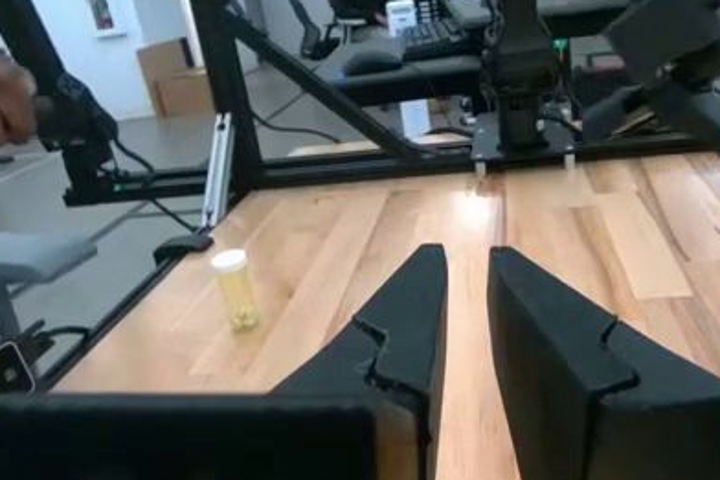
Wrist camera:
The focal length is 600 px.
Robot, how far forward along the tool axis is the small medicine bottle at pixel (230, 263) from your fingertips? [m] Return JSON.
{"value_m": 0.310}
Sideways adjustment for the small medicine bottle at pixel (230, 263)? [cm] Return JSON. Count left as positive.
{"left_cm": 15.6}
